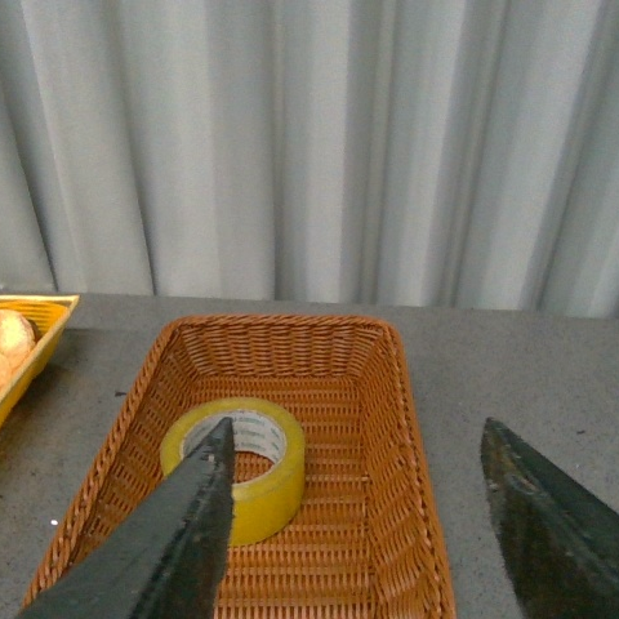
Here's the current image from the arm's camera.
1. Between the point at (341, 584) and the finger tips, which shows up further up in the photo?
The finger tips.
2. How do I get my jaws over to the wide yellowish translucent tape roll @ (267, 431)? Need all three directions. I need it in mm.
Left: 41 mm, then down: 228 mm, then forward: 246 mm.
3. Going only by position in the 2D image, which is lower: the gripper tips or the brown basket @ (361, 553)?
The brown basket @ (361, 553).
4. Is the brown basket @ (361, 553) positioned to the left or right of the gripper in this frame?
Right.
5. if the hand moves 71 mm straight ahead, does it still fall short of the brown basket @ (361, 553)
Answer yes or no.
Yes.
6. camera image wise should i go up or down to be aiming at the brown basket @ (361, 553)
Down.
